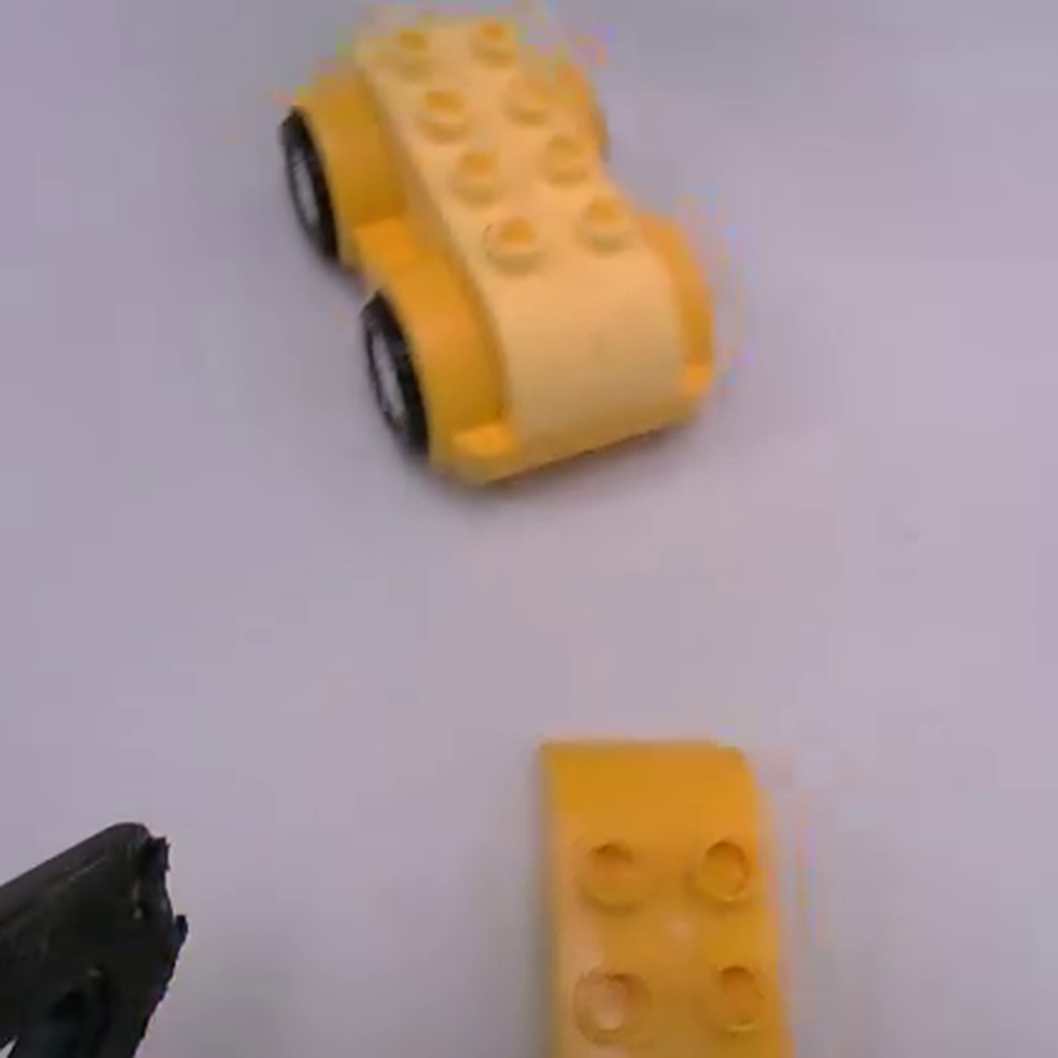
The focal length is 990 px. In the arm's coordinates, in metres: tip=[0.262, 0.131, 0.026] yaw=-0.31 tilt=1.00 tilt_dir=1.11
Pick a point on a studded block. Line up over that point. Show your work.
Studded block: pixel (668, 931)
Going straight down, the gripper lands at: (578, 936)
Error right in the image ≈ 0.012 m
Error up in the image ≈ 0.001 m
Image right, in the arm's axes = (cos(yaw), sin(yaw)) = (cos(-0.31), sin(-0.31)) = (0.952, -0.305)
Image up, in the arm's axes = (-sin(yaw), cos(yaw)) = (0.305, 0.952)
Move = error right × image right + error up × image up = 0.012 × (0.952, -0.305) + 0.001 × (0.305, 0.952) = (0.012, -0.003) m
New position = tip + move = (0.262, 0.131) + (0.012, -0.003) = (0.274, 0.128) m
Distance to move = √(0.012² + (-0.003)²) = 0.012 m
Lined up before moving (within 0.02 m)? 0.012 < 0.02, so yes
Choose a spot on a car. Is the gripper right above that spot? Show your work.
Car: pixel (500, 244)
Going straight down, the gripper lands at: (578, 936)
Error right in the image ≈ -0.018 m
Error up in the image ≈ 0.100 m
Image right, in the arm's axes = (cos(yaw), sin(yaw)) = (cos(-0.31), sin(-0.31)) = (0.952, -0.305)
Image up, in the arm's axes = (-sin(yaw), cos(yaw)) = (0.305, 0.952)
Move = error right × image right + error up × image up = -0.018 × (0.952, -0.305) + 0.100 × (0.305, 0.952) = (0.013, 0.101) m
New position = tip + move = (0.262, 0.131) + (0.013, 0.101) = (0.275, 0.232) m
Distance to move = √(0.013² + 0.101²) = 0.102 m
Lined up (within 0.02 m)? 0.102 ≥ 0.02, so no
